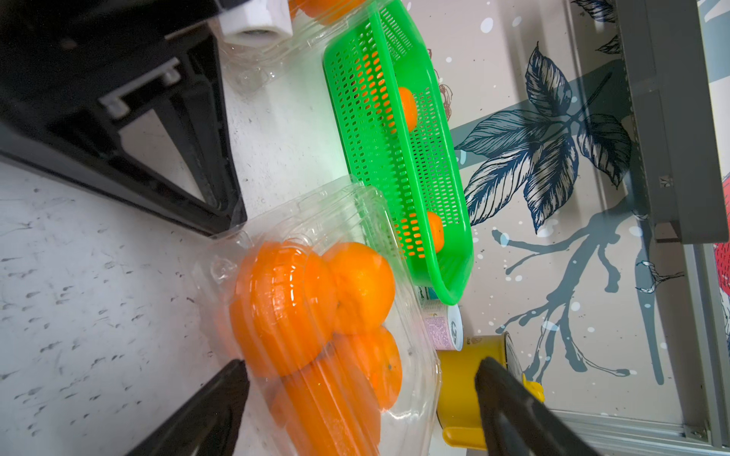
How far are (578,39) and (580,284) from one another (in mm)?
430

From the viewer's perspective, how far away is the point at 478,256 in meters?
0.604

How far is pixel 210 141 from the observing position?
10.9cm

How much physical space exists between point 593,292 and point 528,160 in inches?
11.03

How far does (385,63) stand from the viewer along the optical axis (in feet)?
0.880

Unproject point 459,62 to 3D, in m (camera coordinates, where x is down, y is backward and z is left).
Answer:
(-0.317, -0.533, -0.201)

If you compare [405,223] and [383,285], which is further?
[405,223]

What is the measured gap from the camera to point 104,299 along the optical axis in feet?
0.407

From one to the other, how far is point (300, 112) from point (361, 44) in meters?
0.101

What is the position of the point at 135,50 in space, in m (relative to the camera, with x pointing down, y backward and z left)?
(-0.046, -0.072, 0.064)

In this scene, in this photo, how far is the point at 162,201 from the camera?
0.091 meters

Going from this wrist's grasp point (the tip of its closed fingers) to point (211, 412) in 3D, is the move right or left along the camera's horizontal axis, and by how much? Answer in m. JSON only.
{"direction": "left", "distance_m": 0.044}

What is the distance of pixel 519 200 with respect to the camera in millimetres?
543

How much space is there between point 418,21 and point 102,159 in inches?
25.41

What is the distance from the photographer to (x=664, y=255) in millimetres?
457

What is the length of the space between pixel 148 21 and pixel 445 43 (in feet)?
1.961

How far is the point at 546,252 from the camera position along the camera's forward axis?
54.1 cm

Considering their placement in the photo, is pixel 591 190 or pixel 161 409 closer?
pixel 161 409

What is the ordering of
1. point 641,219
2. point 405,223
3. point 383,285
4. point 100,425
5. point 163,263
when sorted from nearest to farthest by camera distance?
point 100,425 < point 163,263 < point 383,285 < point 405,223 < point 641,219

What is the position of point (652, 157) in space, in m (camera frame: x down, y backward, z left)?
(-0.080, -0.326, -0.370)

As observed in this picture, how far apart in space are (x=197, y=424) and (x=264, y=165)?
7.39 inches

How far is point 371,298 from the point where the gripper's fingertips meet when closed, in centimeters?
9.0

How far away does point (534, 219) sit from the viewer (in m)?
0.538

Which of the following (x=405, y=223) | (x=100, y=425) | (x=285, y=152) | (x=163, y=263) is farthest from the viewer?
(x=405, y=223)

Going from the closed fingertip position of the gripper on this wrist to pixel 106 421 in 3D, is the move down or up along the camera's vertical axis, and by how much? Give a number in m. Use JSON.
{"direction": "down", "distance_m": 0.034}

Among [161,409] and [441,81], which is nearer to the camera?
[161,409]

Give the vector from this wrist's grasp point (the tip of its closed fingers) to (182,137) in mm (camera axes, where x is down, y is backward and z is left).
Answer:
(-87, -18, 81)
